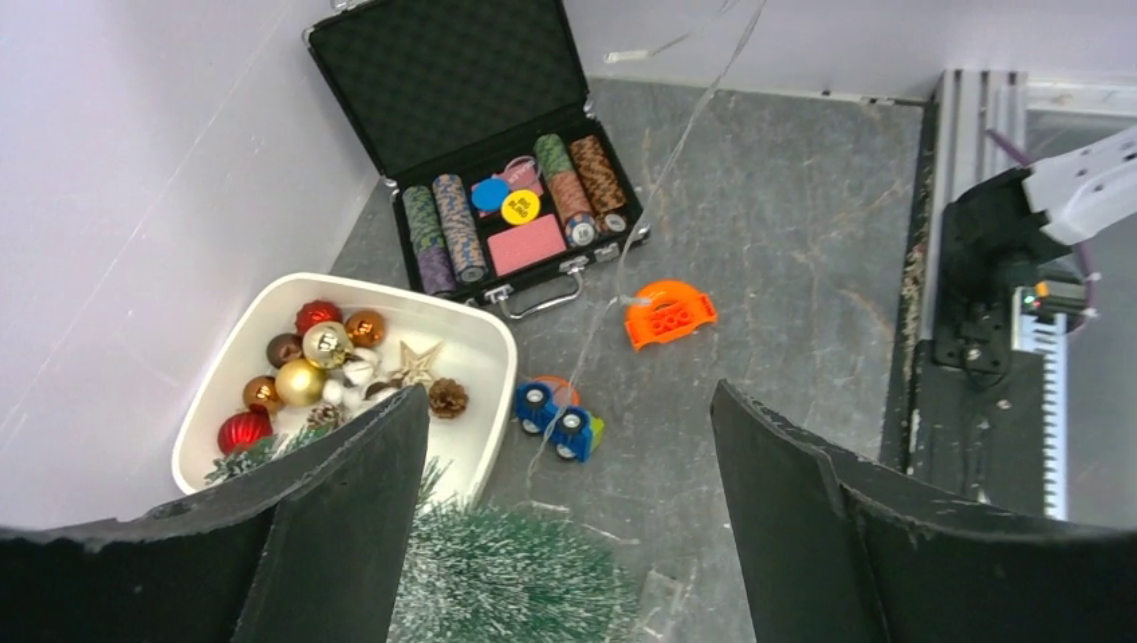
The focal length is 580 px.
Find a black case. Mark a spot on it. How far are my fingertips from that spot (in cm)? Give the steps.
Where the fingertips would meet: pixel (570, 395), depth ≈ 14.9 cm
Black case: pixel (452, 73), depth ≈ 72.1 cm
Ahead = object depth - fingertip depth = 72.1 - 14.9 = 57.2 cm
Right of the fingertips ≈ -15.4 cm
Down from the fingertips ≈ -33.2 cm
Distance = √(ahead² + right² + down²) = √(57.2² + (-15.4)² + (-33.2)²) = 67.9 cm
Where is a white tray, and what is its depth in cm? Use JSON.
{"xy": [428, 320], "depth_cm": 68.6}
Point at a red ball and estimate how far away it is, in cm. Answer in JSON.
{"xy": [247, 427], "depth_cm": 65.7}
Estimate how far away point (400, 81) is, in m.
0.712
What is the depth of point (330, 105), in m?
0.756
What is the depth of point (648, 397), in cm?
63.4
